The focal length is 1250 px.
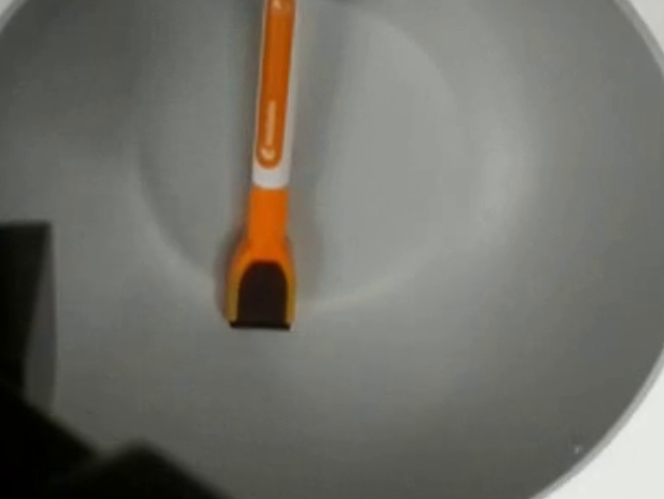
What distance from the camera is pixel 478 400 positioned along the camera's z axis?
1.122ft

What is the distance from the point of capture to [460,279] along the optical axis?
1.171 ft

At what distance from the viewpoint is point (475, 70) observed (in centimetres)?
33.3

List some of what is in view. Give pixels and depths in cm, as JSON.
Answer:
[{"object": "grey bowl", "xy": [499, 163], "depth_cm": 34.5}]

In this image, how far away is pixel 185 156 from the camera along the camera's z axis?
13.35 inches

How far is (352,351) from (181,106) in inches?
3.35

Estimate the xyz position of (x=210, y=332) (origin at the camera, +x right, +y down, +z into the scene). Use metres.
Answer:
(-0.034, 0.023, 0.352)

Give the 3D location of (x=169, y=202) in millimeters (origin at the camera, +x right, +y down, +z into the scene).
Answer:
(-45, -13, 343)

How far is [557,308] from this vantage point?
336 millimetres

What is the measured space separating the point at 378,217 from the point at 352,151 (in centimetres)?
2.1

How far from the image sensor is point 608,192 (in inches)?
12.58

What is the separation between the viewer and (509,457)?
0.326 metres

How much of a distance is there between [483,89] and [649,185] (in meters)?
0.053

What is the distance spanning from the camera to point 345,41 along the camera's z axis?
331 mm

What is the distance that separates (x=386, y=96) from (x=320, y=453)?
9.7cm

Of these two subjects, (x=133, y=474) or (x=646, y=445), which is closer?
(x=133, y=474)

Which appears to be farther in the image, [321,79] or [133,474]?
[321,79]
